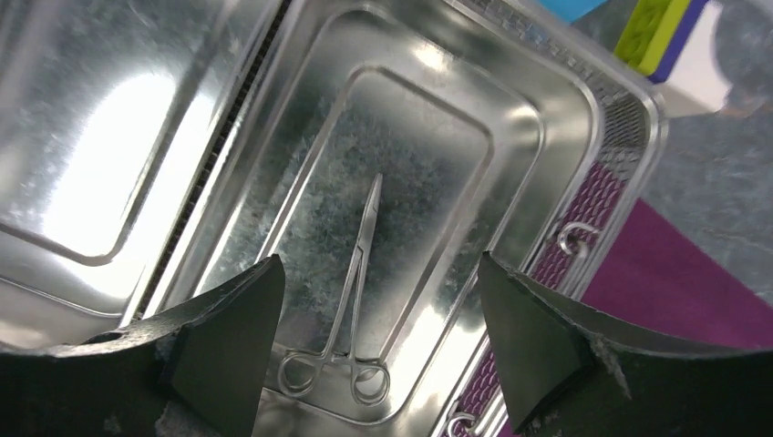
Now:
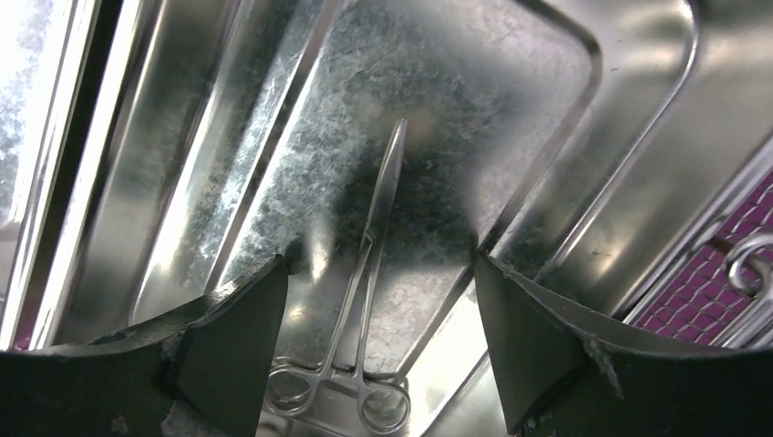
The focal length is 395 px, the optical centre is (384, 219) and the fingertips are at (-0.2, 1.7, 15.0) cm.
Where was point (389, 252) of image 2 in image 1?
[372, 262]
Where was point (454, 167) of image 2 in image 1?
[412, 204]
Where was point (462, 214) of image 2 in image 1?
[418, 234]
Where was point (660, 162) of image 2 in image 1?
[533, 197]
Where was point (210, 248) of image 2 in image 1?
[247, 264]
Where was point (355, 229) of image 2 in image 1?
[349, 246]
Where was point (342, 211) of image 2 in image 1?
[341, 234]
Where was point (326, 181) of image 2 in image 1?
[331, 214]
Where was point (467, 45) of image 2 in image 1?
[416, 131]
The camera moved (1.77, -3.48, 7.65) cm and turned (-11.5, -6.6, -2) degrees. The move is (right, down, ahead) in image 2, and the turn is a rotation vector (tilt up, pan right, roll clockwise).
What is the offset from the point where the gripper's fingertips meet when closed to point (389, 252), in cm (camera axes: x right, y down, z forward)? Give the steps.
Same point in image 1: (372, 262)
Lens distortion: small
Corrected for the turn = (372, 262) rotated by (11.5, 6.6, 2) degrees = (418, 183)
Parallax in y = 183 - 252 = -69 px
Pixels from centre = 183 - 219 = -36 px
Depth = (focal length * move down - pixels from centre * move ahead) / parallax = (395 * (-3.48) - (-36) * 7.65) / (-69) = (-1374.6 - (-275.4)) / (-69) = -1099.2 / (-69) = 15.9 cm
Right of the camera = (x - centre x) * depth / focal length = (389 - 384) * 15.9 / 395 = 0.2 cm
Down from the camera = (y - centre y) * depth / focal length = (252 - 219) * 15.9 / 395 = 1.3 cm
From the fingertips = (right, down, depth) - fingertips = (0.2, 1.3, 15.9) - (-0.2, 1.7, 15.0) = (0.4, -0.4, 0.9) cm
If I closed now, would that point be between the fingertips? maybe
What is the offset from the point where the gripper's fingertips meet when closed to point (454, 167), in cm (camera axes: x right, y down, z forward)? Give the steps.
Same point in image 1: (412, 204)
Lens distortion: small
Corrected for the turn = (412, 204) rotated by (11.5, 6.6, 2) degrees = (462, 124)
Parallax in y = 124 - 167 = -43 px
Pixels from centre = 124 - 219 = -95 px
Depth = (focal length * move down - pixels from centre * move ahead) / parallax = (395 * (-3.48) - (-95) * 7.65) / (-43) = (-1374.6 - (-726.75)) / (-43) = -647.85 / (-43) = 15.1 cm
Right of the camera = (x - centre x) * depth / focal length = (454 - 384) * 15.1 / 395 = 2.7 cm
Down from the camera = (y - centre y) * depth / focal length = (167 - 219) * 15.1 / 395 = -2.0 cm
From the fingertips = (right, down, depth) - fingertips = (2.7, -2.0, 15.1) - (-0.2, 1.7, 15.0) = (2.9, -3.7, 0.1) cm
If I closed now, would that point be between the fingertips? no
